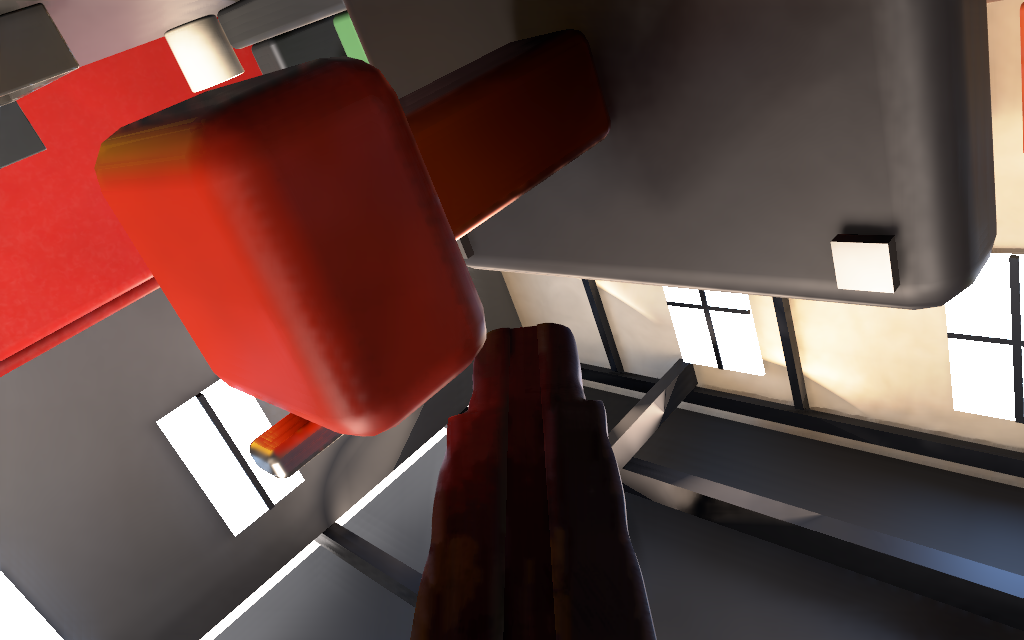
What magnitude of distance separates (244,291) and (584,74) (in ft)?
0.28

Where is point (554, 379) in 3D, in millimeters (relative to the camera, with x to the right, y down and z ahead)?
(8, 11, 138)

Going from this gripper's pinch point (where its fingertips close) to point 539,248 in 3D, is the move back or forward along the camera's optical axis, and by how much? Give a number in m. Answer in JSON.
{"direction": "forward", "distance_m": 0.032}

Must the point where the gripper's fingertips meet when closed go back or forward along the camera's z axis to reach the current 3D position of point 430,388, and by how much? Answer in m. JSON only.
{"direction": "back", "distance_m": 0.056}

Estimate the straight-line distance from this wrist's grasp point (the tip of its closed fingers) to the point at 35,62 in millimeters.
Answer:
301

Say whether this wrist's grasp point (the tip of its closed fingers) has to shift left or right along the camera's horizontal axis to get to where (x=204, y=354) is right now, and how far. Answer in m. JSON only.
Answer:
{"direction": "left", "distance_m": 0.059}

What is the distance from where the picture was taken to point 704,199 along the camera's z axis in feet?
0.51

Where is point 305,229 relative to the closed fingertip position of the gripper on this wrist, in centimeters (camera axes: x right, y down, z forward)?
(-3.0, -2.0, -7.4)

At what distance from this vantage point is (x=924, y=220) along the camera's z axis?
12.7 centimetres

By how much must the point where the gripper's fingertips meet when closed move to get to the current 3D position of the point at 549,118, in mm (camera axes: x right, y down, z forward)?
(4, -48, -25)

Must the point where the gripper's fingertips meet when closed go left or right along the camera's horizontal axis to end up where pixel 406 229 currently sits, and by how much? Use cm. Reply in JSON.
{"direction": "left", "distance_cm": 1.8}

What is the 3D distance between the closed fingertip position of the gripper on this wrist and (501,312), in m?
6.10

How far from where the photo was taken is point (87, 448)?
4200mm

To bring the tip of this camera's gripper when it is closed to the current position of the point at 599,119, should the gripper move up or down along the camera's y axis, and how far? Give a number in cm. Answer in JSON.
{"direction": "up", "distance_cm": 5.0}

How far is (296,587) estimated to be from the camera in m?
5.33

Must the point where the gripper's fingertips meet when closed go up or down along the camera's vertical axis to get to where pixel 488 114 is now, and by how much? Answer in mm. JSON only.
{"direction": "up", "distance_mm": 46}

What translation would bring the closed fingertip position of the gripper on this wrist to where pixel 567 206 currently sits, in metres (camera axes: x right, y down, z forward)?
(0.010, -0.037, 0.015)

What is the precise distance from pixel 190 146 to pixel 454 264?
40 millimetres

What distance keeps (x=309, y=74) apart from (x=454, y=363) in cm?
4.6

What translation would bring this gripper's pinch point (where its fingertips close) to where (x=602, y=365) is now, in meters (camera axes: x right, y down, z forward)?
(0.727, 0.358, 5.817)
